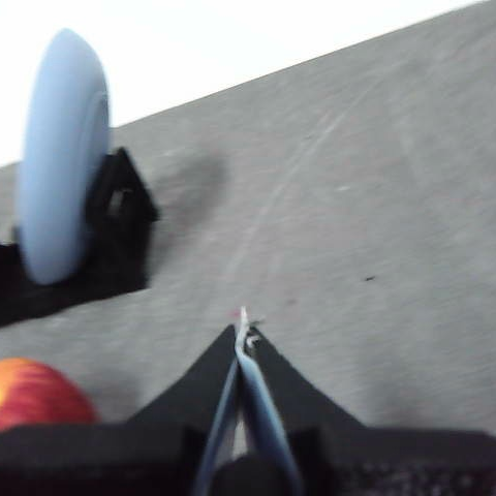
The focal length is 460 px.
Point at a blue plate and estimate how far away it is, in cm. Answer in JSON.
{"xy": [65, 149], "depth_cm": 29.5}
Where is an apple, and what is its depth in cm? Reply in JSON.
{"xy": [14, 392], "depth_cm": 22.8}
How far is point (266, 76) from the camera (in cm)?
72.6
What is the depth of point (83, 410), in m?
0.251
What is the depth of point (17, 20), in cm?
66.7
